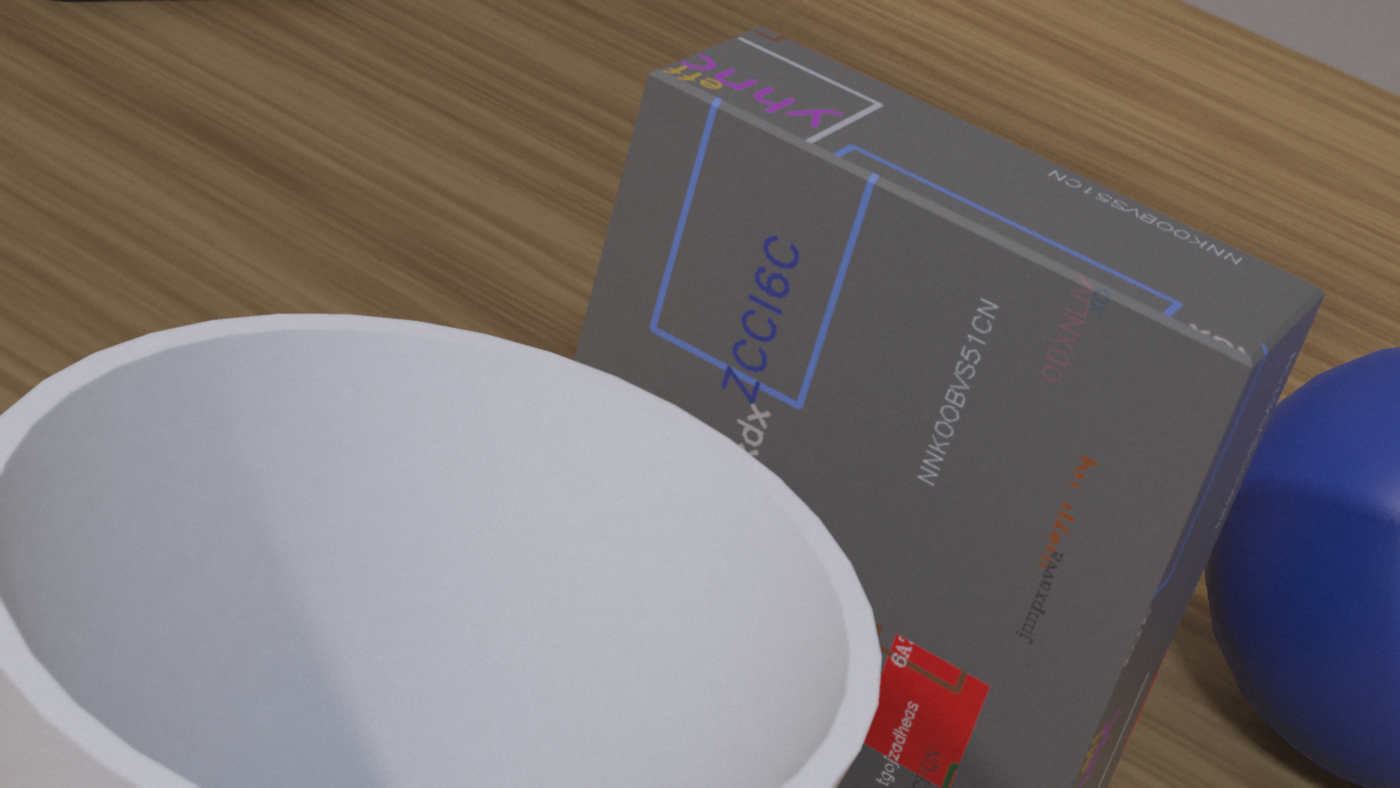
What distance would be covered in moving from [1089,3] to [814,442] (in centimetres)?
37.2

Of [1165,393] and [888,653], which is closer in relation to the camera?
[1165,393]

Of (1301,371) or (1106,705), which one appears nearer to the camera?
(1106,705)

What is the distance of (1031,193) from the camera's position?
0.907 ft

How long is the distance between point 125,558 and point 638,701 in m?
0.056

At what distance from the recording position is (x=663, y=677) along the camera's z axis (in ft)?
0.817

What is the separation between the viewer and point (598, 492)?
0.822 ft

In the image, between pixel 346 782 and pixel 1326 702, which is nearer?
pixel 346 782

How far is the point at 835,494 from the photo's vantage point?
0.940 feet

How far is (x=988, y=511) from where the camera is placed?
0.276m

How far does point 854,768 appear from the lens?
299 mm

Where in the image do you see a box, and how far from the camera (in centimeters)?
(949, 390), 27.4 centimeters

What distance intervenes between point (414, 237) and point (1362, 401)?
17.5 cm

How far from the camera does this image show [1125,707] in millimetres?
292

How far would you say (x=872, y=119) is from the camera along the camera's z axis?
0.283 metres

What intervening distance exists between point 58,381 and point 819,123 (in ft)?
0.321

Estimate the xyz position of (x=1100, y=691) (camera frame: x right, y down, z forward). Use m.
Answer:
(0.047, 0.035, 0.277)

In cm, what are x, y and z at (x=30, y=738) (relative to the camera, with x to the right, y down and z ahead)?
(-5.3, 2.7, 18.8)
